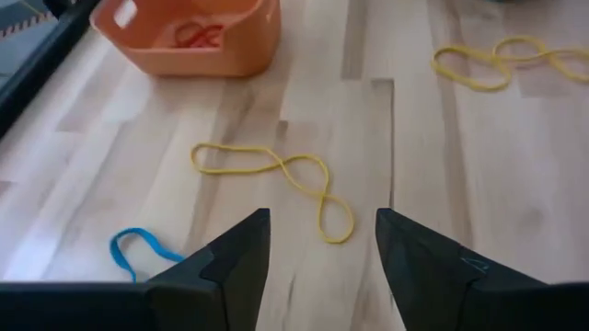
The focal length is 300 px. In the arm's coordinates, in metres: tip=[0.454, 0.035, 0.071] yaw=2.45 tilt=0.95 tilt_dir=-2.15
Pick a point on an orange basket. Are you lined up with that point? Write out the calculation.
Orange basket: pixel (182, 37)
Spot straight below the gripper: (337, 273)
Offset right in the picture ~ -0.141 m
Offset up in the picture ~ 0.241 m
Picture right, in the arm's axes = (cos(yaw), sin(yaw)) = (cos(2.45), sin(2.45)) = (-0.770, 0.638)
Picture up, in the arm's axes = (-sin(yaw), cos(yaw)) = (-0.638, -0.770)
Move = offset right * picture right + offset up * picture up = -0.141 * (-0.770, 0.638) + 0.241 * (-0.638, -0.770) = (-0.045, -0.276) m
Target = tip + move = (0.454, 0.035) + (-0.045, -0.276) = (0.409, -0.241) m
Length of the move = sqrt((-0.045)**2 + (-0.276)**2) = 0.280 m
Lined up (within 0.02 m)? 0.280 >= 0.02, so no
